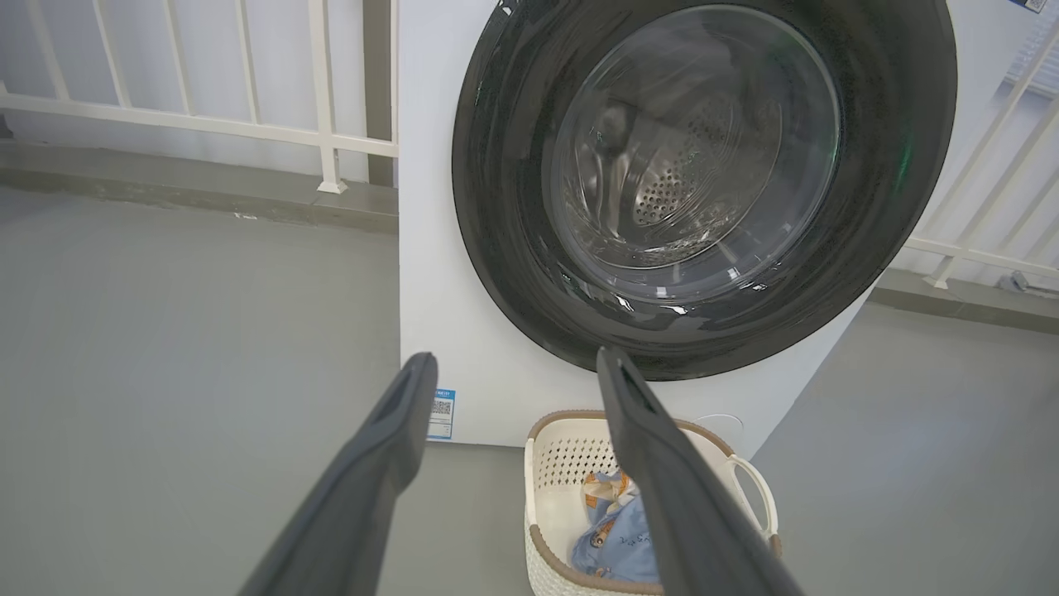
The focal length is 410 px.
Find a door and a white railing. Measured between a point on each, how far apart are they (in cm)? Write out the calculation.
Door: pixel (496, 165), depth ≈ 37.9 cm
White railing: pixel (248, 124), depth ≈ 112.4 cm
Gap in the image plane ≈ 82.7 cm
Depth gap = 112.4 - 37.9 = 74.5 cm
Total distance = sqrt(gap in the image plane^2 + depth gap^2) = sqrt(82.7^2 + 74.5^2) = 111.3 cm
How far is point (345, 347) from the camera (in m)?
0.780
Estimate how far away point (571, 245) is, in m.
0.459
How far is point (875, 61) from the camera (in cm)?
34.3
